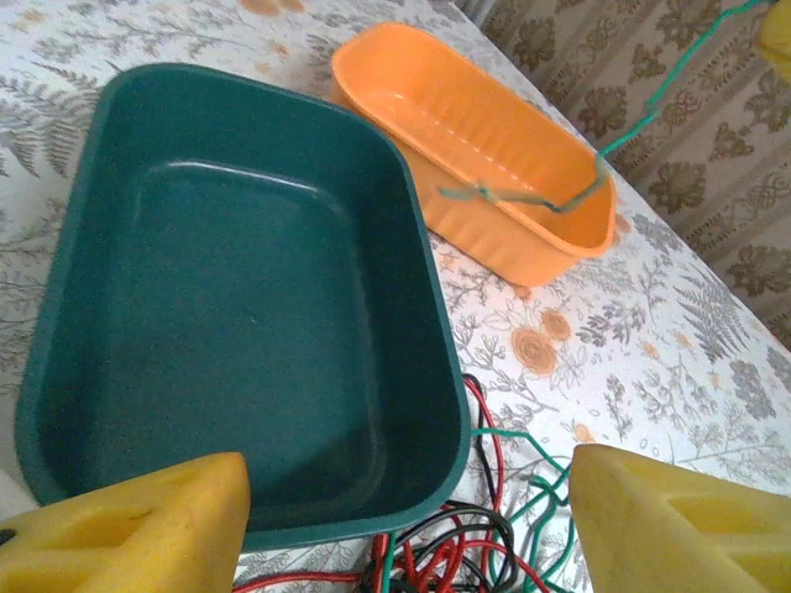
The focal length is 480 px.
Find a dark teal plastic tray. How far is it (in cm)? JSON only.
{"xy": [224, 310], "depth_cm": 25.8}
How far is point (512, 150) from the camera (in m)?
0.45
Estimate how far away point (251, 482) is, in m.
0.22
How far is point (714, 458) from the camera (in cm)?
37.4
